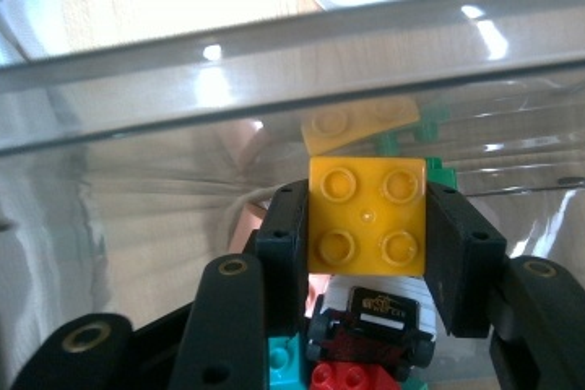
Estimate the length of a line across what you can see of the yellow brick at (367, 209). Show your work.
Real size ≈ 3.3 cm
Opposite edges: (367, 158), (367, 273)
Size in pixels = 273 − 158 = 115 px
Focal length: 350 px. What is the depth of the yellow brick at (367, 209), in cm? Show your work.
Distance = focal length × real size ÷ size in pixels = 350 × 3.3 ÷ 115 = 10.0 cm
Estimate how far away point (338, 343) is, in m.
0.130
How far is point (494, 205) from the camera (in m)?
0.164
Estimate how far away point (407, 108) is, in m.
0.165
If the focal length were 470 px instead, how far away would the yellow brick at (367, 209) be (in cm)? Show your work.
Distance = focal length × real size ÷ size in pixels = 470 × 3.3 ÷ 115 = 13.5 cm
